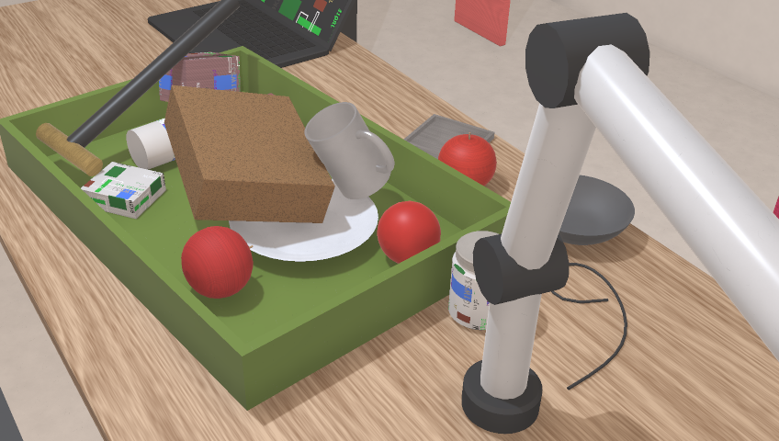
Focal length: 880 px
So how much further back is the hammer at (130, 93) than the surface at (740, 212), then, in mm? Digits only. 749
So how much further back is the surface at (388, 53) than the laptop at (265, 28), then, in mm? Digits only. 2044
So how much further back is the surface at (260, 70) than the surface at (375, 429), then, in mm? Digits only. 517
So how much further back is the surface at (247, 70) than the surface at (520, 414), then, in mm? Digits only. 565
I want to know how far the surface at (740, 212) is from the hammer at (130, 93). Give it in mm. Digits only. 942
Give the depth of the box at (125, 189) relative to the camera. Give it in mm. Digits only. 1149
